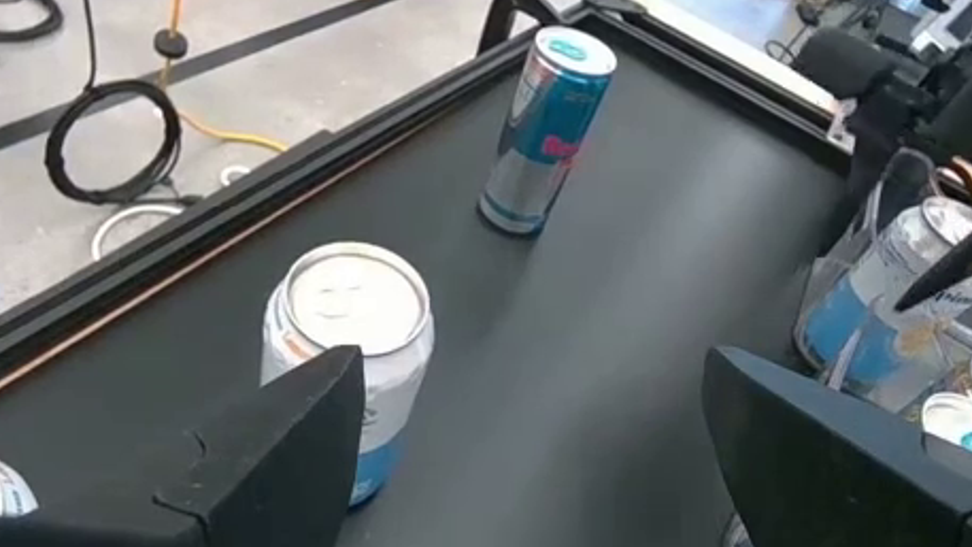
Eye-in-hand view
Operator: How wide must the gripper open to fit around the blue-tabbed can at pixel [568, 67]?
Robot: Looks like 5.1 centimetres.
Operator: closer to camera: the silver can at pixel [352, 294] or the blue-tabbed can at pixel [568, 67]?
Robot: The silver can is nearer.
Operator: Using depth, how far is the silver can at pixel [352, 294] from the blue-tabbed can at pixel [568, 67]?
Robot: Roughly 22.2 centimetres.
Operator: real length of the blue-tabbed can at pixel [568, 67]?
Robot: Approximately 14.1 centimetres.
